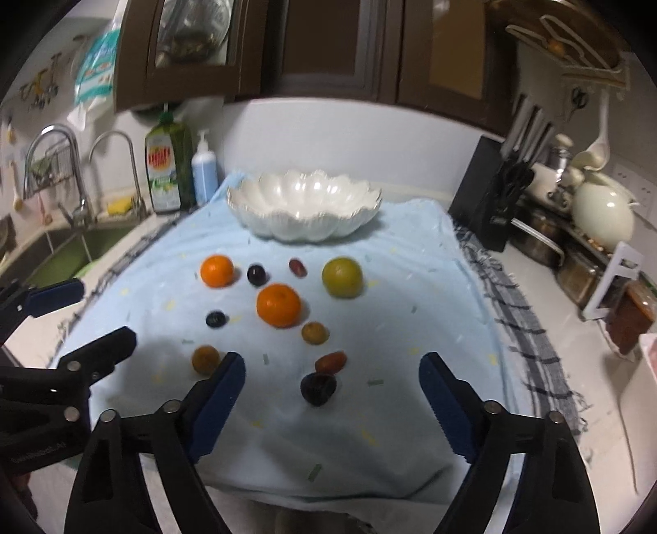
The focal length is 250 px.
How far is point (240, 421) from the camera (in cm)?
16.8
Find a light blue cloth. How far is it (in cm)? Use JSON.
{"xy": [377, 440], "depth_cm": 16.4}
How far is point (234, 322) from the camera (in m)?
0.257
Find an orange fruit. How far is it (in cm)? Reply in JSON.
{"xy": [279, 303], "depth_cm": 24.5}
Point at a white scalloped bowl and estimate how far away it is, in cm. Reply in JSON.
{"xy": [299, 206], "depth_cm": 52.2}
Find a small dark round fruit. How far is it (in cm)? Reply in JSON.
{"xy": [318, 386], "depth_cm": 18.6}
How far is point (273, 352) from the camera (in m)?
0.231
